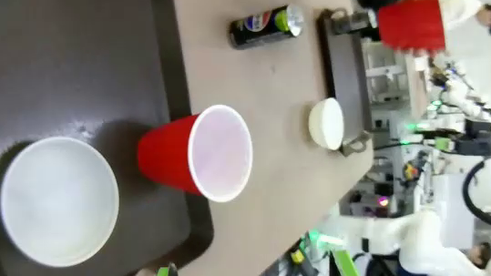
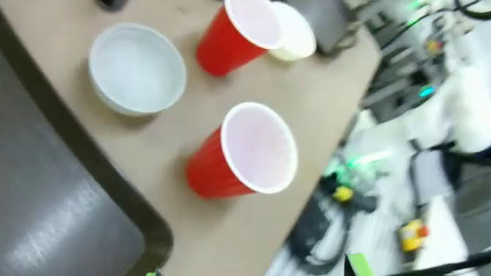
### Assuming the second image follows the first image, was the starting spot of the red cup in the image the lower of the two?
Yes.

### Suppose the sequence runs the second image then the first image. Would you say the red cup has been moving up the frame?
No.

